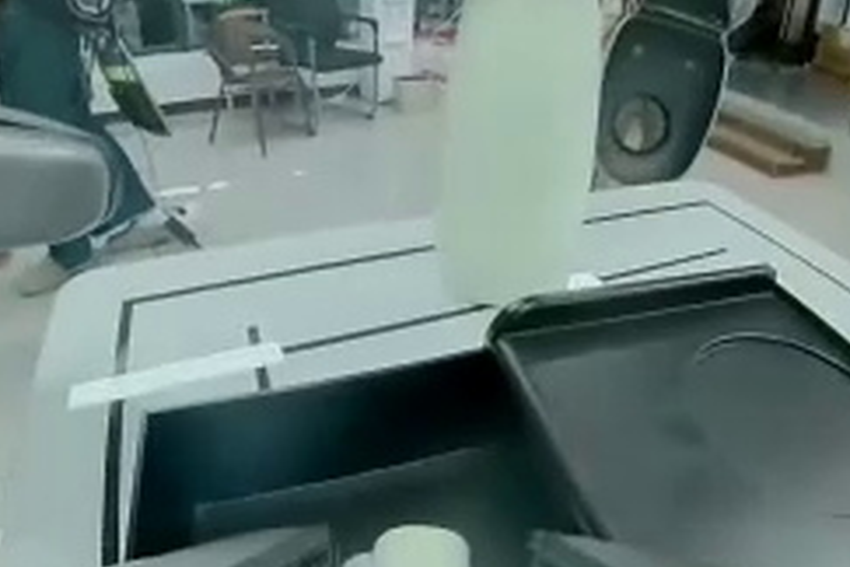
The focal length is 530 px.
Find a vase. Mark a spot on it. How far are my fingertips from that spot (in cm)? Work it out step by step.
Where the fingertips would meet: at (408, 535), depth ~ 10.7 cm
Vase: at (529, 33), depth ~ 24.0 cm
Forward = object depth - fingertip depth = 24.0 - 10.7 = 13.3 cm
Right of the fingertips ~ 5.0 cm
Down from the fingertips ~ -17.7 cm
Total distance = sqrt(forward**2 + right**2 + down**2) = sqrt(13.3**2 + 5.0**2 + (-17.7)**2) = 22.7 cm
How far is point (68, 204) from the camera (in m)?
0.112
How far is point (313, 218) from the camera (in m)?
2.171
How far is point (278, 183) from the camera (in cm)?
243.5
